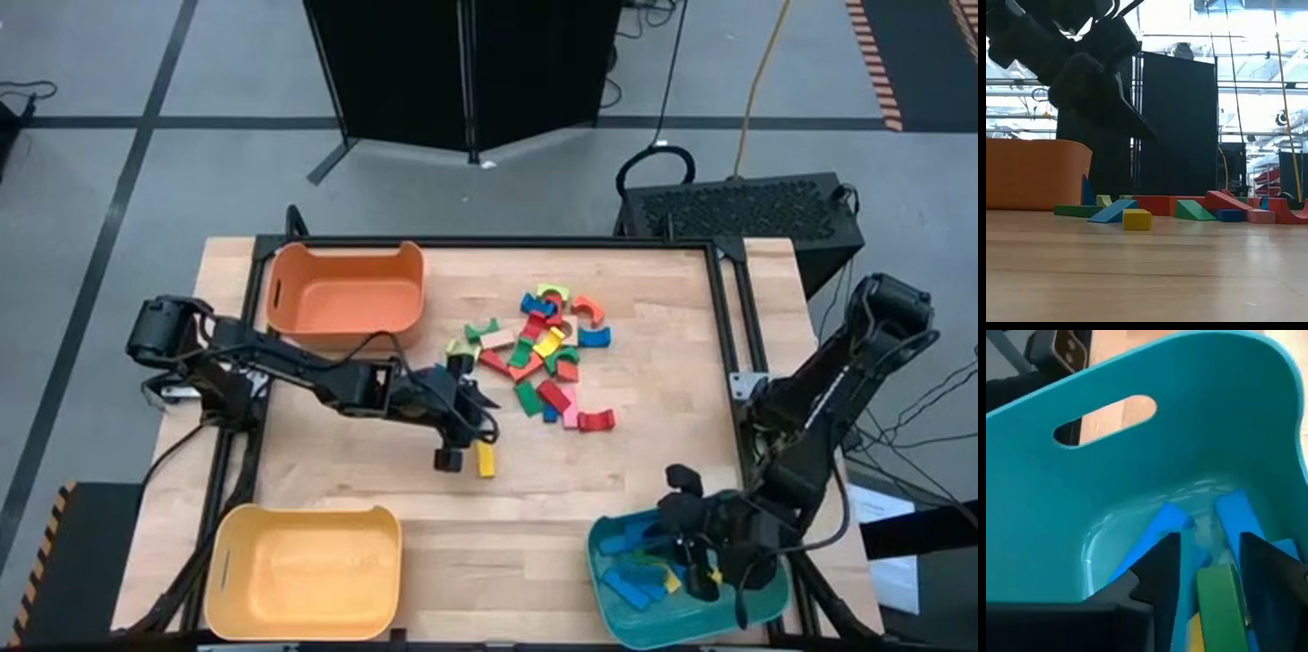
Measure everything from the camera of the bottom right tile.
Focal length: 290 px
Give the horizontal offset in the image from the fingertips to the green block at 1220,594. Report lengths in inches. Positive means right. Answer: 0.4
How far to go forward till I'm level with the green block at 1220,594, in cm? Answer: 3.9
